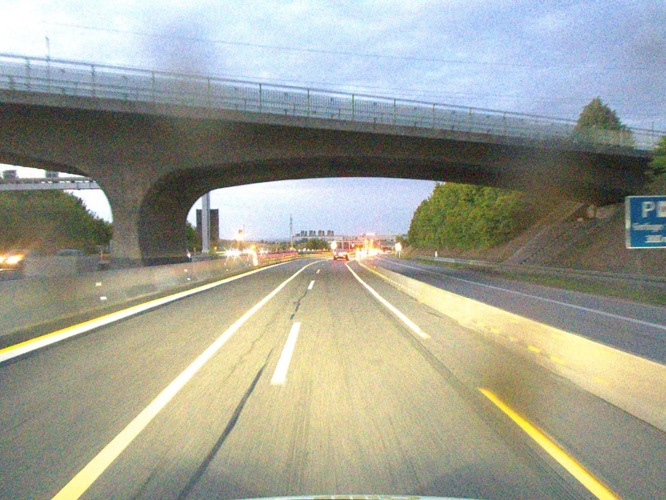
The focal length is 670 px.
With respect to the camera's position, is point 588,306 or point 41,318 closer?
point 41,318

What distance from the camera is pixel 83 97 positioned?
27603 millimetres

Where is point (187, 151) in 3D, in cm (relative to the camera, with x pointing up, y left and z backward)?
(445, 689, -3172)

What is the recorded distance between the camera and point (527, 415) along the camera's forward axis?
620 cm

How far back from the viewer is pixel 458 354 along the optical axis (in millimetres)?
9738

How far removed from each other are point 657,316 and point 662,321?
1.23 meters

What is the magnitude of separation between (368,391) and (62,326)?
743 cm

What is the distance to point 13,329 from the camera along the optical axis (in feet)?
37.1

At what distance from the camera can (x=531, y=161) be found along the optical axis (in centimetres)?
4178

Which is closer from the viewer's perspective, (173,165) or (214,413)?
(214,413)

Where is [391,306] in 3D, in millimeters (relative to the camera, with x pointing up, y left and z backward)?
(-1387, -1506, -17472)

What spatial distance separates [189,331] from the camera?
1204cm

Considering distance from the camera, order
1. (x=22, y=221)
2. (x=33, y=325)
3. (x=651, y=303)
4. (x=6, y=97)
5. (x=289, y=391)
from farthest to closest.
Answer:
(x=22, y=221) > (x=6, y=97) > (x=651, y=303) > (x=33, y=325) > (x=289, y=391)

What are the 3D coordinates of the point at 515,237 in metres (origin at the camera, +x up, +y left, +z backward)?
(1.13, -17.03, -62.72)

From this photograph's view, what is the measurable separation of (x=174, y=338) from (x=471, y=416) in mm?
6270

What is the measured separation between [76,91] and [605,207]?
131 feet

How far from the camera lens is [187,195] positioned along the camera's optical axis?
127 feet

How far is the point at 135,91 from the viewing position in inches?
1133

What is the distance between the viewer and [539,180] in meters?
51.0

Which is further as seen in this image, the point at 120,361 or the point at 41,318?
the point at 41,318

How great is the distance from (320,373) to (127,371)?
233cm

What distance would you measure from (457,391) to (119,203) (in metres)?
25.7

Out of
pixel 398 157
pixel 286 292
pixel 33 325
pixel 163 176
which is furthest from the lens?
pixel 398 157
